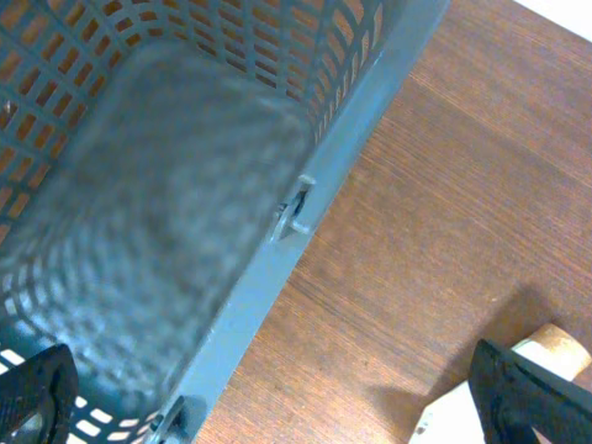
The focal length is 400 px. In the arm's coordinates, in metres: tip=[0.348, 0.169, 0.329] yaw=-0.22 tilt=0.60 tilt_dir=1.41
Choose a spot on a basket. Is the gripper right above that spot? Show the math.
Basket: at (122, 136)
Spot straight below the gripper: (290, 300)
Error right in the image ≈ -0.179 m
Error up in the image ≈ 0.171 m
Image right, in the arm's axes = (cos(yaw), sin(yaw)) = (cos(-0.22), sin(-0.22)) = (0.976, -0.218)
Image up, in the arm's axes = (-sin(yaw), cos(yaw)) = (0.218, 0.976)
Move = error right · image right + error up · image up = -0.179 · (0.976, -0.218) + 0.171 · (0.218, 0.976) = (-0.137, 0.206) m
Goal = tip + move = (0.348, 0.169) + (-0.137, 0.206) = (0.211, 0.375) m
Distance to move = √((-0.137)² + 0.206²) = 0.247 m
Lined up (within 0.02 m)? 0.247 ≥ 0.02, so no
